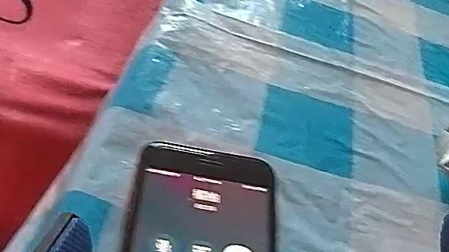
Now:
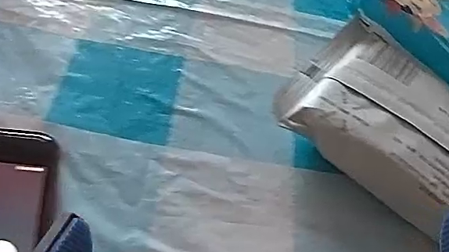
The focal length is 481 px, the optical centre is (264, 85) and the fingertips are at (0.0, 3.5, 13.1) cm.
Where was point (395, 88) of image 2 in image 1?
out of view
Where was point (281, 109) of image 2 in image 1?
[439, 157]
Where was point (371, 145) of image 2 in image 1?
out of view
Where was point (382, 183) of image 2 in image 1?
out of view
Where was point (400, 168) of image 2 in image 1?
out of view
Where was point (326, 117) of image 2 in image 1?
out of view
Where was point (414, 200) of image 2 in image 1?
out of view
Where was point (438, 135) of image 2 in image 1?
out of view
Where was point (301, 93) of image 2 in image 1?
[448, 146]
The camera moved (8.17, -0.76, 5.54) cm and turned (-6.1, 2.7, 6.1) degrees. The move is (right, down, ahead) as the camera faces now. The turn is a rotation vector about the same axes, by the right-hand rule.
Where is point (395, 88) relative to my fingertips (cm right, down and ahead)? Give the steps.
Match in image 1: out of view, so can't triangulate
Estimated depth ≈ 22.5 cm
Right of the camera ≈ 6.3 cm
Down from the camera ≈ 0.2 cm
Offset = (right, down, depth) − fingertips = (6.3, 0.2, 22.5) − (0.0, 3.5, 13.1) = (6.3, -3.3, 9.4) cm
Between the fingers? no
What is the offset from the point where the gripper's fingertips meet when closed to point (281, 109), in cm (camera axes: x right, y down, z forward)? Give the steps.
Match in image 1: (439, 157)
Lens distortion: too large to triangulate
Estimated depth ≈ 21.5 cm
Right of the camera = (x − centre x) × depth / focal length = (281 − 264) × 21.5 / 481 = 0.8 cm
Down from the camera = (y − centre y) × depth / focal length = (109 − 85) × 21.5 / 481 = 1.1 cm
Offset = (right, down, depth) − fingertips = (0.8, 1.1, 21.5) − (0.0, 3.5, 13.1) = (0.8, -2.4, 8.4) cm
Between the fingers? no
